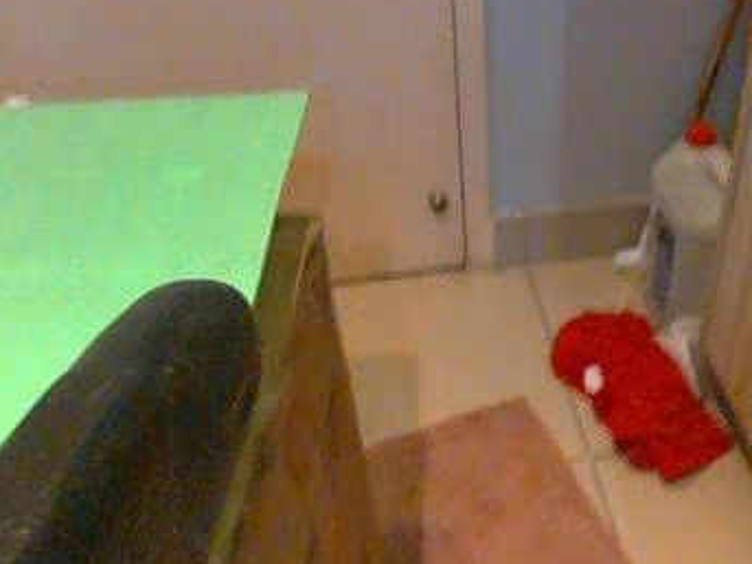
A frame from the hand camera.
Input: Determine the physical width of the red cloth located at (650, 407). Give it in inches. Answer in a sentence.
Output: To fit around the red cloth located at (650, 407), the fingers should spread 4.3 inches.
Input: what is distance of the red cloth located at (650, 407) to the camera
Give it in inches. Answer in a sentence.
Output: From where the picture was taken, the red cloth located at (650, 407) is about 39.4 inches away.
